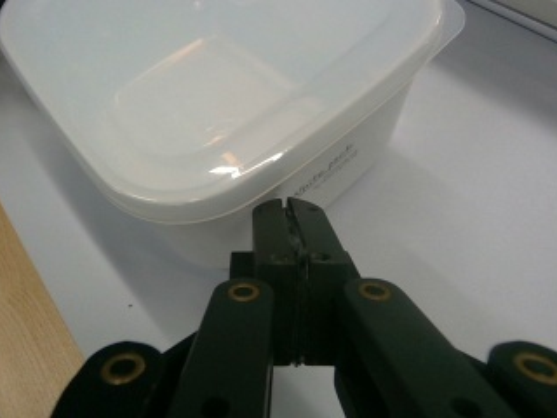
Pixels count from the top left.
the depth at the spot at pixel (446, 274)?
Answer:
14.1 cm.
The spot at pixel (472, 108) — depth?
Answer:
17.2 cm.
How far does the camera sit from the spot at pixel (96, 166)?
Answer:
8.9 cm.
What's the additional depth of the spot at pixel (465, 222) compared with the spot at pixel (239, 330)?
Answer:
8.8 cm.
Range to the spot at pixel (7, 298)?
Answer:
15.0 cm.
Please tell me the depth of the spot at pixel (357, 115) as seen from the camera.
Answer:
9.9 cm.
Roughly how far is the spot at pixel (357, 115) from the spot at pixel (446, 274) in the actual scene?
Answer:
7.5 cm.
